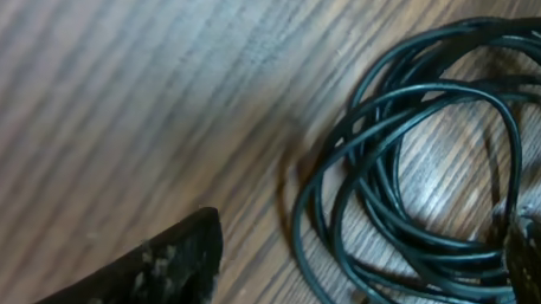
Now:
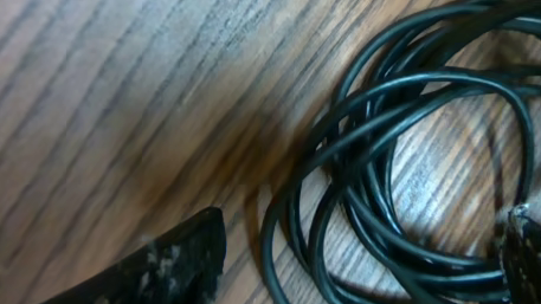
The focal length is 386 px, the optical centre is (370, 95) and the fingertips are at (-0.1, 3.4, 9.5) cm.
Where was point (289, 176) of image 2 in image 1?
[313, 168]
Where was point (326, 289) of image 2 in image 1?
[344, 264]
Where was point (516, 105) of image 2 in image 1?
[503, 111]
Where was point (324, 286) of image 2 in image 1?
[343, 263]
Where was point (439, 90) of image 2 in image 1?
[436, 98]
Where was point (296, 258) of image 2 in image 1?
[318, 238]
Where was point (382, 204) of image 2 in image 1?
[391, 195]
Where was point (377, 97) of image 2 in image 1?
[385, 104]
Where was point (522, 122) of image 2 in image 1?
[509, 126]
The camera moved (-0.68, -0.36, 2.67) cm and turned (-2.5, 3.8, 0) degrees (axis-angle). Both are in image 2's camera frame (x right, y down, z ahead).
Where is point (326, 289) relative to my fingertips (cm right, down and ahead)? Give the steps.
Same point in image 1: (344, 264)
Lens distortion: small
Without the rotation = (344, 264) rotated by (2.5, -3.8, 0) degrees = (319, 245)
Parallax in y = 245 - 289 = -44 px
Pixels from centre = 245 - 95 = 150 px
Depth = (focal length * move down - pixels from centre * move ahead) / parallax = (386 * (-0.36) - 150 * 2.67) / (-44) = (-138.96 - 400.5) / (-44) = -539.46 / (-44) = 12.3 cm
Right of the camera = (x - centre x) * depth / focal length = (326 - 370) * 12.3 / 386 = -1.4 cm
Down from the camera = (y - centre y) * depth / focal length = (289 - 95) * 12.3 / 386 = 6.2 cm
From the fingertips = (right, down, depth) - fingertips = (-1.4, 6.2, 12.3) - (-0.1, 3.4, 9.5) = (-1.3, 2.8, 2.8) cm
Would closing now pinch that exact spot? no
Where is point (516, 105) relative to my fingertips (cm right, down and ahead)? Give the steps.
Same point in image 1: (503, 111)
Lens distortion: small
Without the rotation = (503, 111) rotated by (2.5, -3.8, 0) degrees = (475, 94)
Parallax in x = 475 - 516 = -41 px
Pixels from centre = 475 - 370 = 105 px
Depth = (focal length * move right - pixels from centre * move ahead) / parallax = (386 * (-0.68) - 105 * 2.67) / (-41) = (-262.48 - 280.35) / (-41) = -542.83 / (-41) = 13.2 cm
Right of the camera = (x - centre x) * depth / focal length = (516 - 370) * 13.2 / 386 = 5.0 cm
Down from the camera = (y - centre y) * depth / focal length = (105 - 95) * 13.2 / 386 = 0.3 cm
From the fingertips = (right, down, depth) - fingertips = (5.0, 0.3, 13.2) - (-0.1, 3.4, 9.5) = (5.1, -3.1, 3.7) cm
Would closing now pinch that exact spot? no
